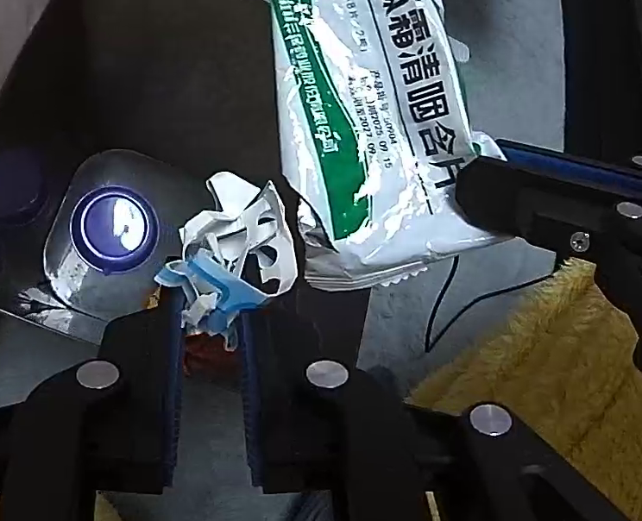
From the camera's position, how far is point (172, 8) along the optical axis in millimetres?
257

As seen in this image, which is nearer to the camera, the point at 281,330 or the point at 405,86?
the point at 281,330

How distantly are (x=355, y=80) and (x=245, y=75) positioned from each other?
0.620 feet

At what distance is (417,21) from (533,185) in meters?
0.055

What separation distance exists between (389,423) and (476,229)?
0.259 feet

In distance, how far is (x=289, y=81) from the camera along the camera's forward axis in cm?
13.9

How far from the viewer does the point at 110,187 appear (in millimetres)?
415

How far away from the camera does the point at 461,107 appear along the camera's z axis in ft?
0.451

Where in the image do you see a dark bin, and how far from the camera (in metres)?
(125,31), 0.276 metres

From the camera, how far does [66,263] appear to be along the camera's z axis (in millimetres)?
391

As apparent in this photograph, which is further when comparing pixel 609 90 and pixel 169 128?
pixel 609 90

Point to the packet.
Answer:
(372, 109)

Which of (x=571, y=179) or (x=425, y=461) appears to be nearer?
(x=425, y=461)

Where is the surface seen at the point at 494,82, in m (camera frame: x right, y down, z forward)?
(0.236, -0.219, 0.645)

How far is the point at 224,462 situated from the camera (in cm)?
44.1

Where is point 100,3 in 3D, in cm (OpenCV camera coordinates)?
(-11.8, -13.8, 24.6)

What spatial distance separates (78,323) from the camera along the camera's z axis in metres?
0.387

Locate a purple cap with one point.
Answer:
(113, 226)

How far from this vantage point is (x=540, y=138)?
668mm

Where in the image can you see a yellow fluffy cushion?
(582, 411)

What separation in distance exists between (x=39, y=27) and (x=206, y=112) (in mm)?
164
